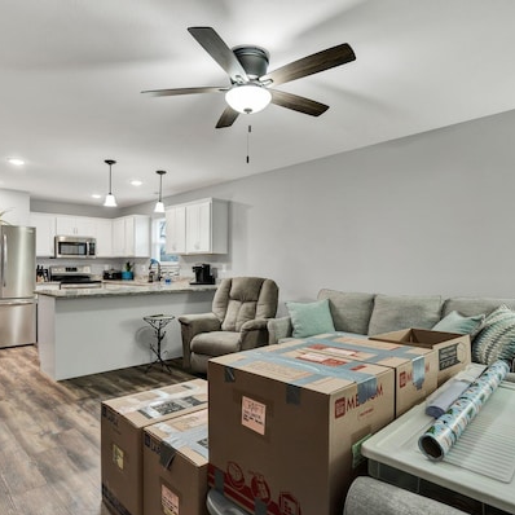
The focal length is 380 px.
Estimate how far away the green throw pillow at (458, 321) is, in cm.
274.2
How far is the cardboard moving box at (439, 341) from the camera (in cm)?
152.2
